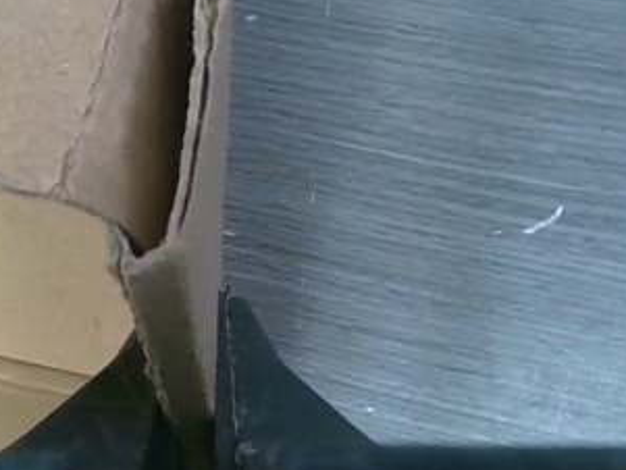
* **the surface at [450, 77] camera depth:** 23.7 cm.
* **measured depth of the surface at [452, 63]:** 23.7 cm.
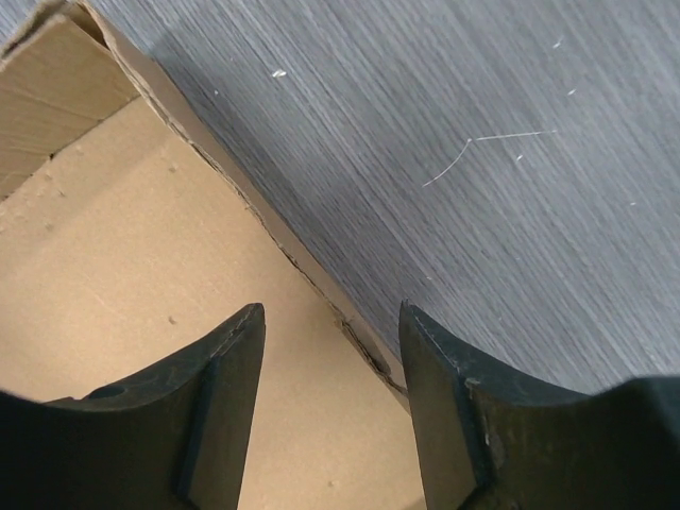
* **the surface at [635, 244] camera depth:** 18.9 cm.
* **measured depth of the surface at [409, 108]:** 18.0 cm.
